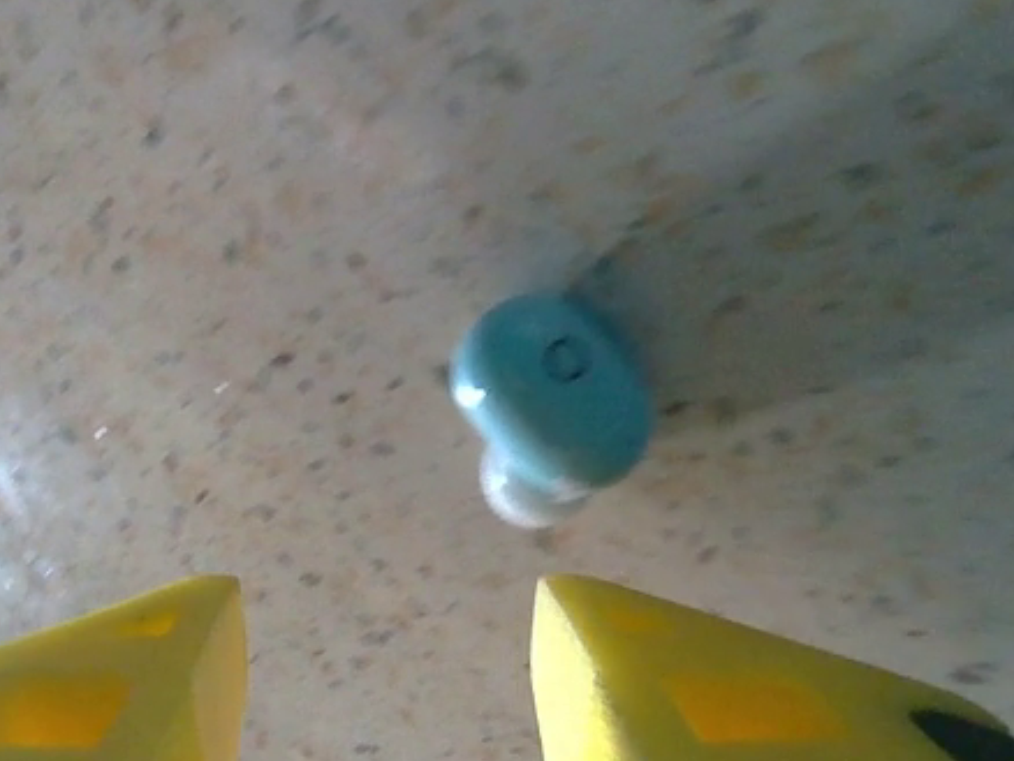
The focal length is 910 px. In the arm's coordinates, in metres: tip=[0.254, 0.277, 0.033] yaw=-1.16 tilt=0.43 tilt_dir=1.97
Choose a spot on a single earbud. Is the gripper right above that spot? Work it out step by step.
Single earbud: pixel (554, 399)
Spot straight below the gripper: (466, 486)
Error right in the picture ~ 0.013 m
Error up in the picture ~ 0.022 m
Picture right, in the arm's axes = (cos(yaw), sin(yaw)) = (cos(-1.16), sin(-1.16)) = (0.399, -0.917)
Picture up, in the arm's axes = (-sin(yaw), cos(yaw)) = (0.917, 0.399)
Move = error right * picture right + error up * picture up = 0.013 * (0.399, -0.917) + 0.022 * (0.917, 0.399) = (0.025, -0.003) m
New position = tip + move = (0.254, 0.277) + (0.025, -0.003) = (0.279, 0.274) m
Distance to move = sqrt(0.025**2 + (-0.003)**2) = 0.025 m
Lined up (within 0.02 m)? 0.025 >= 0.02, so no
